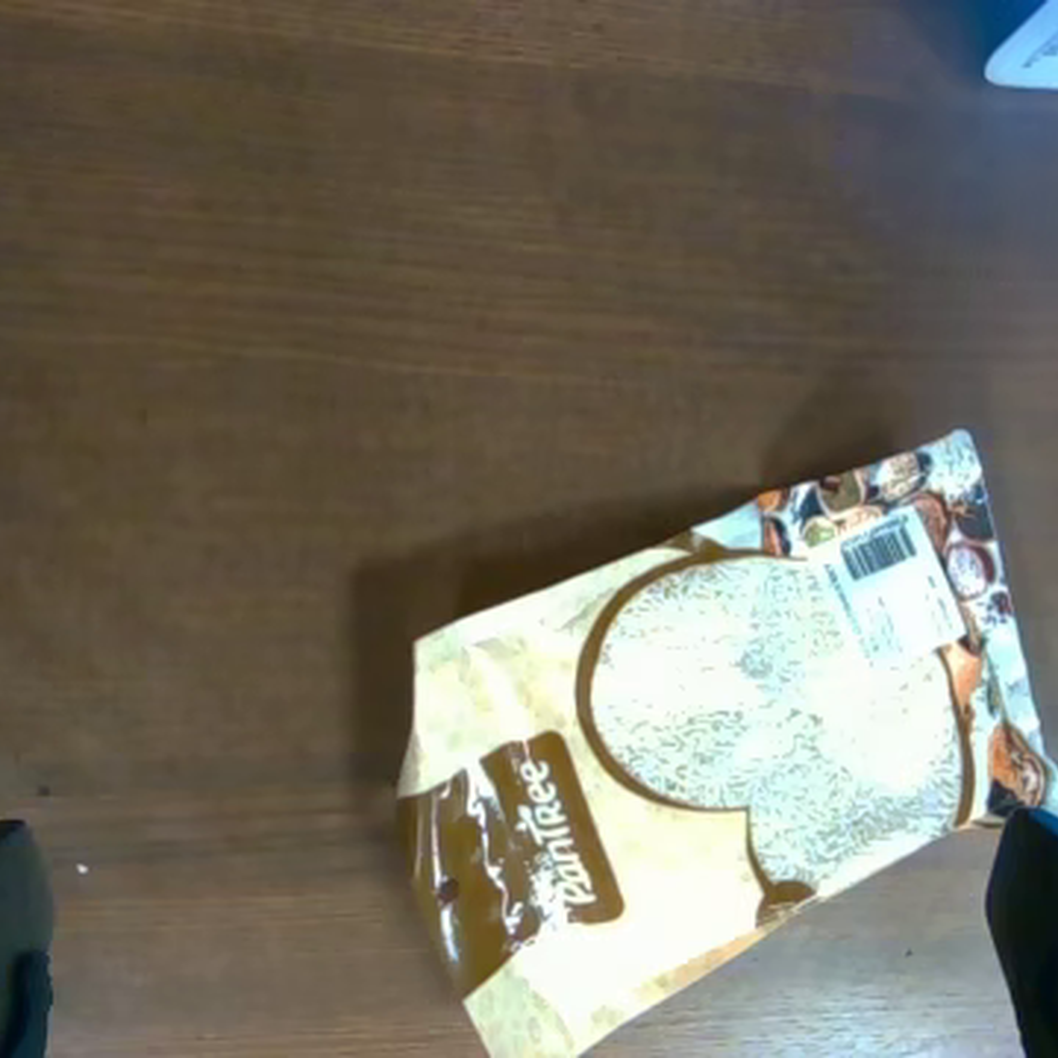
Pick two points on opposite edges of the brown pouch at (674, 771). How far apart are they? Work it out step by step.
Real size ≈ 22.8 cm
Edges: (413, 880), (1016, 630)
Apparent size = √((1016 - 413)² + (880 - 630)²) = 653 px
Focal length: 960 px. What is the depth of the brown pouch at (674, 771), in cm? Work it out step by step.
Distance from the camera = focal length × real size / apparent size = 960 × 22.8 / 653 = 33.5 cm
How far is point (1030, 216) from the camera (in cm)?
35.3
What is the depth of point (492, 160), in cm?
32.0
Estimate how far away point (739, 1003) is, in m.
0.353
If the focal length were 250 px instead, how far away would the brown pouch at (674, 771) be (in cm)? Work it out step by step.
Distance from the camera = focal length × real size / apparent size = 250 × 22.8 / 653 = 8.7 cm
